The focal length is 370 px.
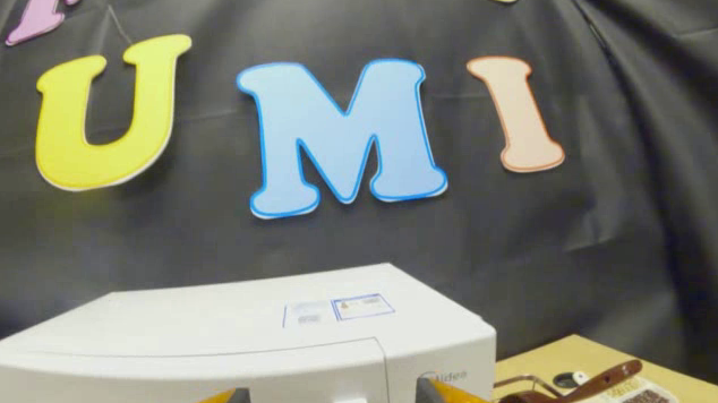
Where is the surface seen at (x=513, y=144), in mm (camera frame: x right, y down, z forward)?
(335, -144, 727)

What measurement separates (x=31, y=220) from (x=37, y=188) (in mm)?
69

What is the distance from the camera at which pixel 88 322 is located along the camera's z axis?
0.898 feet

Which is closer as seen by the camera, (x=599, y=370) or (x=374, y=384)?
(x=374, y=384)

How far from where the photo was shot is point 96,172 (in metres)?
0.510

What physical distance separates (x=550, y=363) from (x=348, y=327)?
1.730 ft

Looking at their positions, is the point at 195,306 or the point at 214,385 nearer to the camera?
the point at 214,385

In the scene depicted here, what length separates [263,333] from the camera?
24.4 centimetres

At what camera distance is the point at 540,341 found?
0.654m

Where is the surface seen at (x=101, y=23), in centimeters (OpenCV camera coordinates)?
(-54.9, -46.7, 55.6)

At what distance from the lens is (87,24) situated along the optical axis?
54.7cm

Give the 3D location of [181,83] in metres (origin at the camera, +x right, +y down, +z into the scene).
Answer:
(-0.322, -0.257, 0.585)

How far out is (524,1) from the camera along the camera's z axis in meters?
0.878

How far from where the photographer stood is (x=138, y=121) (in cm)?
54.2

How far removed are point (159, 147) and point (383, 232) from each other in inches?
16.83

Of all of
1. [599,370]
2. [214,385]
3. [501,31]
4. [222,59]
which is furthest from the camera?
[501,31]

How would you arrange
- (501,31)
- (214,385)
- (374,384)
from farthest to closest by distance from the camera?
(501,31) > (374,384) > (214,385)

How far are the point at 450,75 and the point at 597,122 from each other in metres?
0.450

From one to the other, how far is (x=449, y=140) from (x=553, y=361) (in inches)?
20.75

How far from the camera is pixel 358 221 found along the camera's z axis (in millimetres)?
630

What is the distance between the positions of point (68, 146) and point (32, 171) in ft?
0.321

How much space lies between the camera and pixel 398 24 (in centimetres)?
73.8

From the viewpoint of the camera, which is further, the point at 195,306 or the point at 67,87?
the point at 67,87
